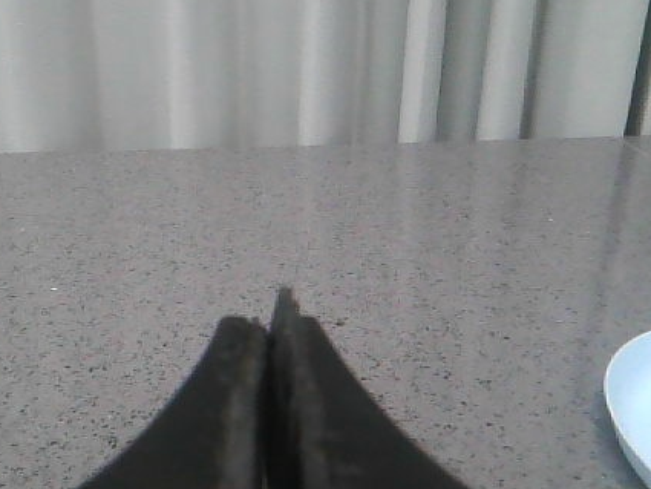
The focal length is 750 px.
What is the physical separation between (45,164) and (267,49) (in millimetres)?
247

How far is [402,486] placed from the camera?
0.246 ft

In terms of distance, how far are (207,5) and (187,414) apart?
0.68 m

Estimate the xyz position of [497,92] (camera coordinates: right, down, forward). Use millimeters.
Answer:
(179, -159, 795)

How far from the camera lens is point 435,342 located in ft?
1.48

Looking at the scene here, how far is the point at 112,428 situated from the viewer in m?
0.37

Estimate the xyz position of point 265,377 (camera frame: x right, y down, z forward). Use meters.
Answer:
(-0.009, 0.019, 0.109)

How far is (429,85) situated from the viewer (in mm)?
774

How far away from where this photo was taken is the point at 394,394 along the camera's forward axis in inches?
15.97

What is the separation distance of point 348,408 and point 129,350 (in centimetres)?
36.4

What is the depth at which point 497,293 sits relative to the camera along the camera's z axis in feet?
1.66

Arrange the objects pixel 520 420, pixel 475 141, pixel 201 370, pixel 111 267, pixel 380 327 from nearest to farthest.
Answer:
pixel 201 370
pixel 520 420
pixel 380 327
pixel 111 267
pixel 475 141

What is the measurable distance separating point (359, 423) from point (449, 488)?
0.01 m

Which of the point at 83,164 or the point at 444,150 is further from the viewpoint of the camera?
the point at 444,150

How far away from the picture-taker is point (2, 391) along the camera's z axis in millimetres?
394

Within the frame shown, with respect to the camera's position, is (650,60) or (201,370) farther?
(650,60)

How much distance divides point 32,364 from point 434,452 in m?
0.22

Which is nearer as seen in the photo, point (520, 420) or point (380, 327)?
point (520, 420)

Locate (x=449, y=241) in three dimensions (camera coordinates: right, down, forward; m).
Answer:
(0.093, -0.003, 0.577)

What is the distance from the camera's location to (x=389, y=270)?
1.742 ft

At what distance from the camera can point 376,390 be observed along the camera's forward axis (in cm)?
40.8

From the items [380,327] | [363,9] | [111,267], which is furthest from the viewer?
[363,9]

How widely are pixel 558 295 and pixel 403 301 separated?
0.10 meters
